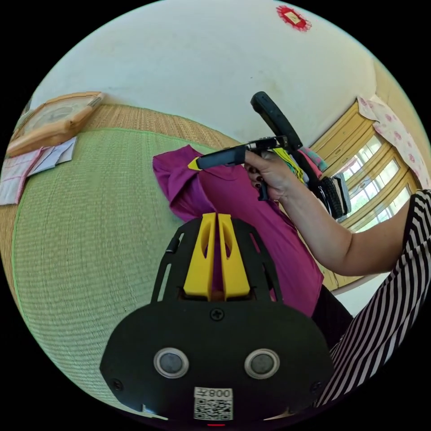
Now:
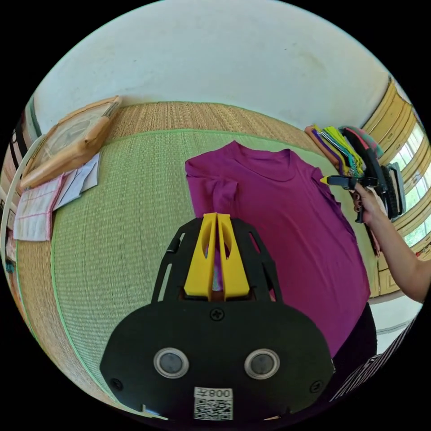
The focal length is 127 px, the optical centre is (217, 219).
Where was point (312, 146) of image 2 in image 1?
hidden
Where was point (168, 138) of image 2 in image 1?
[134, 136]
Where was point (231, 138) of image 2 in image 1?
[185, 144]
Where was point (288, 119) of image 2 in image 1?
[239, 137]
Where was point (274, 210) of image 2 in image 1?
[214, 196]
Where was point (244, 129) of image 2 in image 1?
[198, 140]
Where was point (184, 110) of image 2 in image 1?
[151, 117]
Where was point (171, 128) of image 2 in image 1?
[138, 129]
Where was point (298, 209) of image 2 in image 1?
[236, 199]
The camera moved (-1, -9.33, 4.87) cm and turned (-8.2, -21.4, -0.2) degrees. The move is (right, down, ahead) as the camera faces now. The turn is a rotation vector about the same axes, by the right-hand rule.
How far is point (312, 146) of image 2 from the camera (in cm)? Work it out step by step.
Match in image 1: hidden, so can't triangulate
Depth by eye ~ 60.9 cm
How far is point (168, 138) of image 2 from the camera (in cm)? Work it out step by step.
Match in image 1: (134, 136)
Lens distortion: too large to triangulate
Depth by eye ~ 29.4 cm
